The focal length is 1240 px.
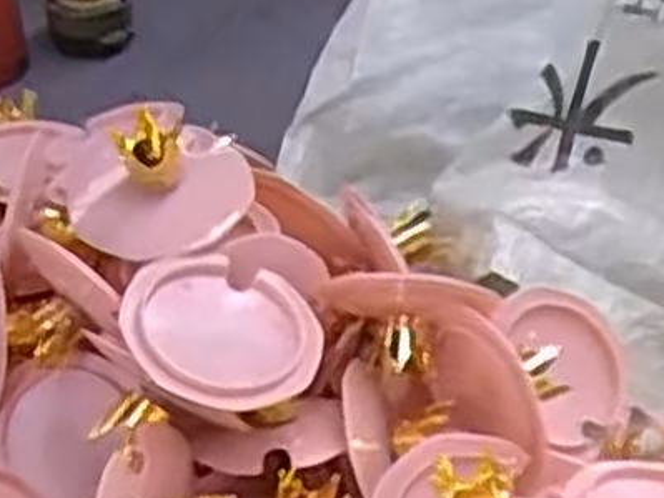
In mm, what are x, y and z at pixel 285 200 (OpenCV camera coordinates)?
(-21, -22, 566)

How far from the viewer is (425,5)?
768 millimetres

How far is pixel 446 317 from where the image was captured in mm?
520

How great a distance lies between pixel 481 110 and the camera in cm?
77.1

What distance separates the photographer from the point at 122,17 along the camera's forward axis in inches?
37.30

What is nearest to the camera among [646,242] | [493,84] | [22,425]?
[22,425]

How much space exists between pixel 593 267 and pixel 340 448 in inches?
7.57

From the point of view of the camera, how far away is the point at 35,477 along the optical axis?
0.518 meters

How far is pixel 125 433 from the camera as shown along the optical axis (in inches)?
18.66

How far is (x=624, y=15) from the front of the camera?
26.84 inches

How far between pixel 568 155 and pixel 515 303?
17.8 centimetres

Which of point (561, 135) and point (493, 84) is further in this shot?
point (493, 84)

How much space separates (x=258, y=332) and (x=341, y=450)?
2.51 inches

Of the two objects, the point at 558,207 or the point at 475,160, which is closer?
the point at 558,207

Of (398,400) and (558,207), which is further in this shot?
(558,207)

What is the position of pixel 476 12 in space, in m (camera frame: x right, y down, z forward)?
(0.086, -0.141, 0.773)

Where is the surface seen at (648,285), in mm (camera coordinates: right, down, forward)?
(153, 19, 624)

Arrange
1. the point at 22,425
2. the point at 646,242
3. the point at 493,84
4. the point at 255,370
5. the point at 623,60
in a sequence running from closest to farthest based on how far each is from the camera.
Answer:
the point at 255,370 < the point at 22,425 < the point at 646,242 < the point at 623,60 < the point at 493,84

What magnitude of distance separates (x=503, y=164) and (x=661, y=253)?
114 mm

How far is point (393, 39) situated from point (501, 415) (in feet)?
1.054

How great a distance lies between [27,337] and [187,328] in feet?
0.294

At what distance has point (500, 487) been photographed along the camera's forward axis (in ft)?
1.425

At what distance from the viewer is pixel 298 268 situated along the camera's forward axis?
51.8cm
